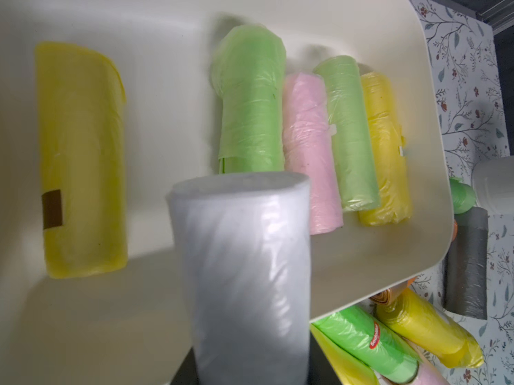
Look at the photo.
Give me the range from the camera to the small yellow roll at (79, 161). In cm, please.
13.5
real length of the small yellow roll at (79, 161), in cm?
12.9
